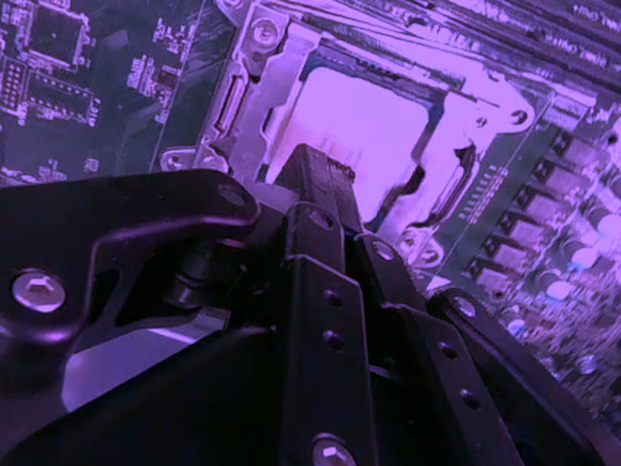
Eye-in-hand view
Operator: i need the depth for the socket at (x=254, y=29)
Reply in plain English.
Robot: Looking through the camera, the socket at (x=254, y=29) is about 162 millimetres away.
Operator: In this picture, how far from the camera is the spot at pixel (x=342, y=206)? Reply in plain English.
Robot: The photo places the spot at pixel (x=342, y=206) at a depth of 148 millimetres.
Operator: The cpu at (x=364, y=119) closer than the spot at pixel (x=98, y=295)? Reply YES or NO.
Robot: NO
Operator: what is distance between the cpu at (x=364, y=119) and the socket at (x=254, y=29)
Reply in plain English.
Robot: As the crow flies, the cpu at (x=364, y=119) to the socket at (x=254, y=29) is 42 millimetres.
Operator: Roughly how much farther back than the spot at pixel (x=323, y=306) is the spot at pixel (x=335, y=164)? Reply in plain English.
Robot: The distance from the camera to the spot at pixel (x=335, y=164) exceeds that to the spot at pixel (x=323, y=306) by 81 millimetres.
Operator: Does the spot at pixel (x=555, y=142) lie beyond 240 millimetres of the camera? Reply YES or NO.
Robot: NO
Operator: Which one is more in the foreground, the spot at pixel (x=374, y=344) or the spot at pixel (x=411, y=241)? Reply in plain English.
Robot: Looking at the spot at pixel (x=374, y=344) and the spot at pixel (x=411, y=241), the camera sits closer to the spot at pixel (x=374, y=344).
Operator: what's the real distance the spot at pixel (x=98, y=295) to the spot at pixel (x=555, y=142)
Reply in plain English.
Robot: A straight line from the spot at pixel (x=98, y=295) to the spot at pixel (x=555, y=142) would be 152 millimetres long.
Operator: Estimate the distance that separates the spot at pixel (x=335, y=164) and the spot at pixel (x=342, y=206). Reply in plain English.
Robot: The spot at pixel (x=335, y=164) and the spot at pixel (x=342, y=206) are 29 millimetres apart.
